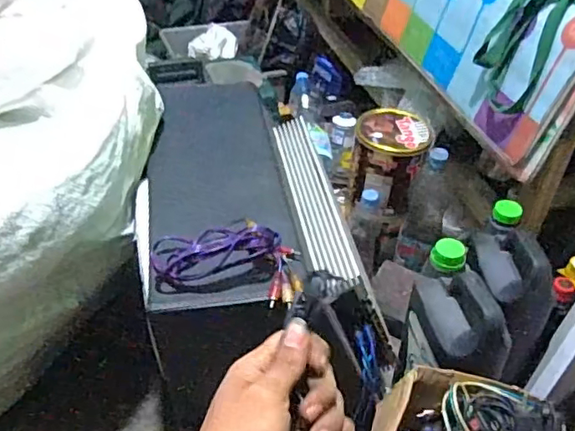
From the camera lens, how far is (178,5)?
79.21 inches

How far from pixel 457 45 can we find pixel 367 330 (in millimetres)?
557

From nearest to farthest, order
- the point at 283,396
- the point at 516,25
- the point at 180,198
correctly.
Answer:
the point at 283,396
the point at 180,198
the point at 516,25

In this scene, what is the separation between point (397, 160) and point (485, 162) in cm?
18.1

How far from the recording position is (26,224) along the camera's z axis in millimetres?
654

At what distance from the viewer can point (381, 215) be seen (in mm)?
1129

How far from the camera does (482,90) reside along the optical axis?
0.953 meters

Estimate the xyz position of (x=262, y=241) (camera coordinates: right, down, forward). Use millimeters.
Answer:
(-23, 35, 649)

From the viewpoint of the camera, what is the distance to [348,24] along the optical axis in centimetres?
163.5

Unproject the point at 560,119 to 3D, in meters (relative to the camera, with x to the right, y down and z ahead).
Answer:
(0.400, -0.134, 0.819)

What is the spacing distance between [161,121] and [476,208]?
615 millimetres

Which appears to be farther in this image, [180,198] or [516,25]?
[516,25]

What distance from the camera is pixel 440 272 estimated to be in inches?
32.16

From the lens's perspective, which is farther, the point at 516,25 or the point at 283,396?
the point at 516,25

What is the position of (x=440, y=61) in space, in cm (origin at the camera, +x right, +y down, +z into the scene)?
(28.8, -26.9, 107.3)

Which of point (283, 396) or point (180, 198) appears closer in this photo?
point (283, 396)

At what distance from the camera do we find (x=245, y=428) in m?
0.308

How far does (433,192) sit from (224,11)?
3.524 ft

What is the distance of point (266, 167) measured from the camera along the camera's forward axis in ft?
2.772

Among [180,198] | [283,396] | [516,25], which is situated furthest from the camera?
[516,25]

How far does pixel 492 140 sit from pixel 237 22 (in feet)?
3.702

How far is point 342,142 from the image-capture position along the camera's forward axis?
1.520 meters

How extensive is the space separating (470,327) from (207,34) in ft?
4.476
